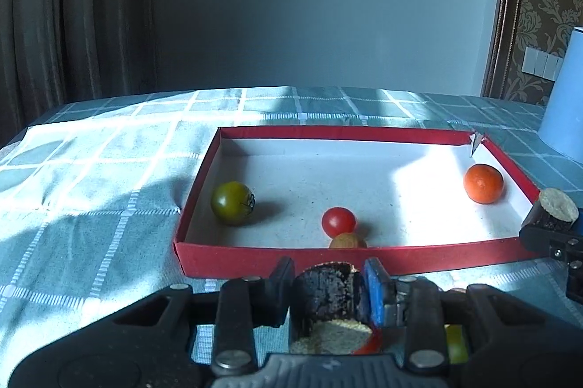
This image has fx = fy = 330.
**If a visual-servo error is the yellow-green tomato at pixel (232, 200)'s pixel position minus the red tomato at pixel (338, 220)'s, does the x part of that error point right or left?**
left

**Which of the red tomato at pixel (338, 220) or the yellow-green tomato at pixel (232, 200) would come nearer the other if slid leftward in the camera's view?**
the red tomato

